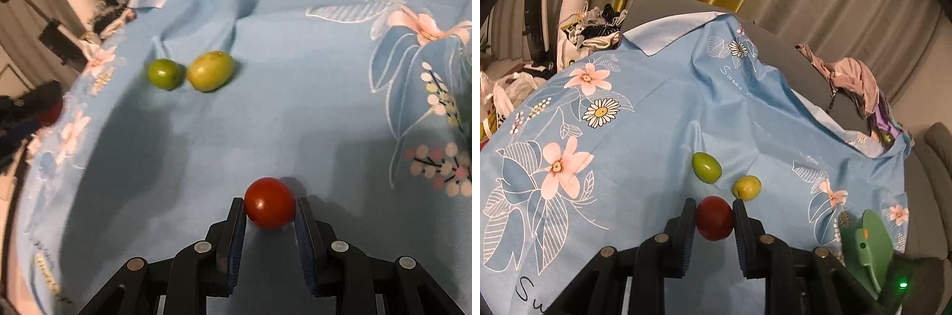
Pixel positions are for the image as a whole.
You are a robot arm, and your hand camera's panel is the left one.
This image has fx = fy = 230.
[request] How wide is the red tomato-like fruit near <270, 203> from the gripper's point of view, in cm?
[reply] That'd be about 2.7 centimetres.
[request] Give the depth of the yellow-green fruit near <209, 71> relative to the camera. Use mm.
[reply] It's 189 millimetres away.
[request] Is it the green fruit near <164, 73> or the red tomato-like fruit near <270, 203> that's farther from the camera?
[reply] The green fruit lies farther out.
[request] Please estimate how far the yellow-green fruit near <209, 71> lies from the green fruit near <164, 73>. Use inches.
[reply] About 2.5 inches apart.
